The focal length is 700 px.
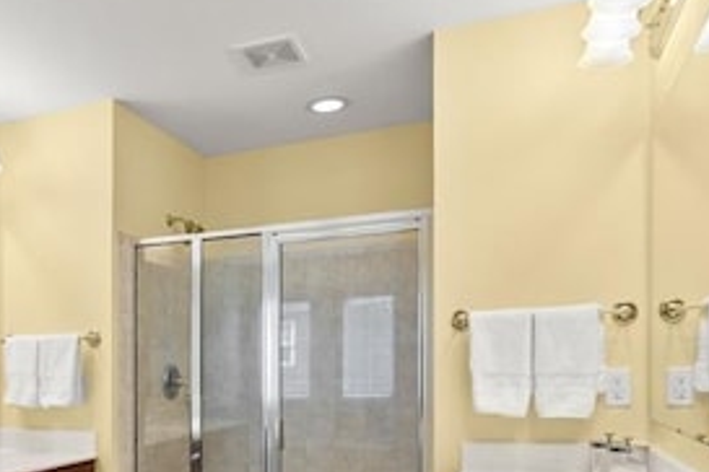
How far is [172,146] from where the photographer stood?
11.8 ft

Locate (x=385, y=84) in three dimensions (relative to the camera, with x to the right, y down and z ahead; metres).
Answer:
(0.09, -0.61, 3.16)

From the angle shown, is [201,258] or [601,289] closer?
[601,289]

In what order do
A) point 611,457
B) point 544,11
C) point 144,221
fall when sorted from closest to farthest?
point 611,457 < point 544,11 < point 144,221

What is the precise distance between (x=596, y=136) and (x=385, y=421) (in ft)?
4.06

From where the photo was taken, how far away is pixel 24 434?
2.83 metres

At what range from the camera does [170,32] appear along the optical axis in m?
2.50

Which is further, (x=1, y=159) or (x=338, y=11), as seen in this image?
(x=1, y=159)

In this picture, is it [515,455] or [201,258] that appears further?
[201,258]

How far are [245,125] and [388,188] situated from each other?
2.57 ft

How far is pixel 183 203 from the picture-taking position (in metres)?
3.66

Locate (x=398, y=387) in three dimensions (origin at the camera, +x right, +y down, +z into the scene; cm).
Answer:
(16, 61, 284)

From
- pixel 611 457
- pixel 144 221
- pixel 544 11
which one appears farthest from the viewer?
pixel 144 221

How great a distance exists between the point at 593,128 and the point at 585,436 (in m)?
0.97

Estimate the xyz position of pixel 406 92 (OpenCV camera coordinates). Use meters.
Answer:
(0.18, -0.59, 3.27)

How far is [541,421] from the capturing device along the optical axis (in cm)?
238

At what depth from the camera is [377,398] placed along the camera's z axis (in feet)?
9.39

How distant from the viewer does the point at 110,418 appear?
109 inches

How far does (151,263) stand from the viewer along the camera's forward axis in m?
3.09

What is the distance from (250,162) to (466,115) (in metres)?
1.59

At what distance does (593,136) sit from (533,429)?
94cm

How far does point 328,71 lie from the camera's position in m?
2.97

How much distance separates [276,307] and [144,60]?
3.66ft
